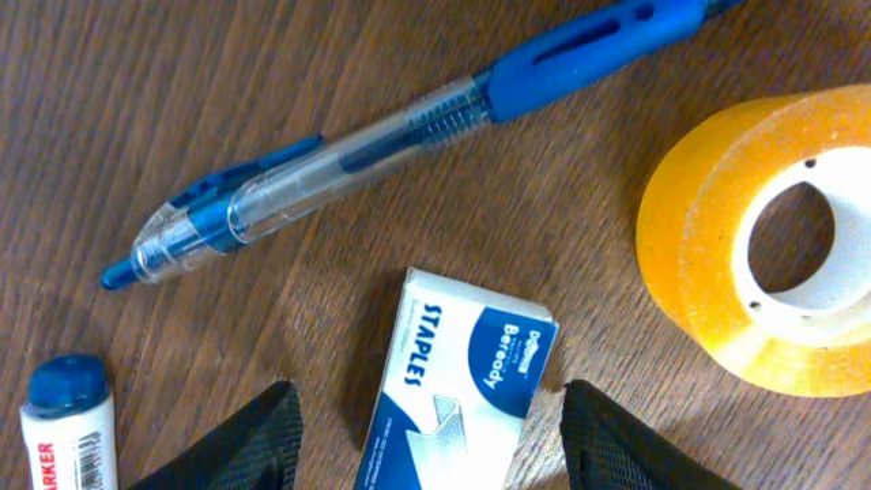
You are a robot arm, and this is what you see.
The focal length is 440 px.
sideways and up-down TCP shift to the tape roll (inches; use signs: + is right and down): [2.6, -0.8]
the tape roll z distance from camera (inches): 3.2
